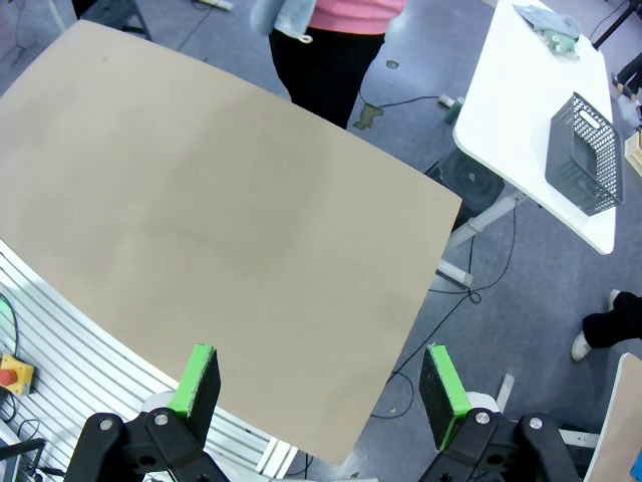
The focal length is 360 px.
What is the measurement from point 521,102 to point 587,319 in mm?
1406

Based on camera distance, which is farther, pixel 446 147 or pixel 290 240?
pixel 446 147

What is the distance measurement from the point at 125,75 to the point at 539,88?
3.975 feet

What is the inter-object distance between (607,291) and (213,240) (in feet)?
7.845

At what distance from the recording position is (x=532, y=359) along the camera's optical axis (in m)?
1.613

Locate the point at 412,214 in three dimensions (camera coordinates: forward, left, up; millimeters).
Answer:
(726, -185, 72)

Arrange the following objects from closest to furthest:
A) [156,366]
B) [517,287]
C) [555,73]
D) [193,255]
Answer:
1. [156,366]
2. [193,255]
3. [555,73]
4. [517,287]

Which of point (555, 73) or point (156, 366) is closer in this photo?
point (156, 366)

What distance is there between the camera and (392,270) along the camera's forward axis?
2.240 feet

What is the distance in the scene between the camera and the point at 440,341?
5.133ft

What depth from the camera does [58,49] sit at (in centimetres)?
71.8

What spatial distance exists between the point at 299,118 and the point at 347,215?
242 mm

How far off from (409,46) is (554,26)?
119.1cm

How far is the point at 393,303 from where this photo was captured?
26.14 inches

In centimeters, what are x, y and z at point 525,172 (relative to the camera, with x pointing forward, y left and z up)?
(83.4, -53.0, 20.2)

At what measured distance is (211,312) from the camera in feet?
1.984

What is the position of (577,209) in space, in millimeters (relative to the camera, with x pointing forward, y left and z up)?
(839, -714, 112)

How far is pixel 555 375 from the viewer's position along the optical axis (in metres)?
1.611

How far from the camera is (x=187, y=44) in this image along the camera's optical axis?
72.88 inches

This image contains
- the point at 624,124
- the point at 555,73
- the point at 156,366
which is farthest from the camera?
the point at 624,124

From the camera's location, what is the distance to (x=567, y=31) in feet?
3.475

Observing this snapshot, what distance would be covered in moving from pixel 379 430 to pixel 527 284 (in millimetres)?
1080

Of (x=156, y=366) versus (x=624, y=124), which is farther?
(x=624, y=124)
